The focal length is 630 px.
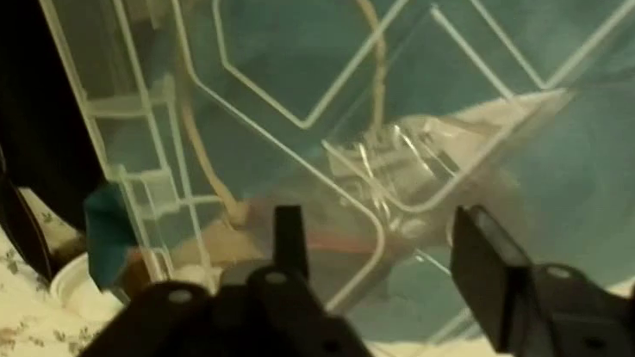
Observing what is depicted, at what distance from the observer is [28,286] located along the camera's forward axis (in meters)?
0.703

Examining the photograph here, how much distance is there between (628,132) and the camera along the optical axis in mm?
289

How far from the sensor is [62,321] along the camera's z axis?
0.753 meters

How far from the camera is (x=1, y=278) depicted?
0.686 metres

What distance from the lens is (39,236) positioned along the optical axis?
64.0 centimetres
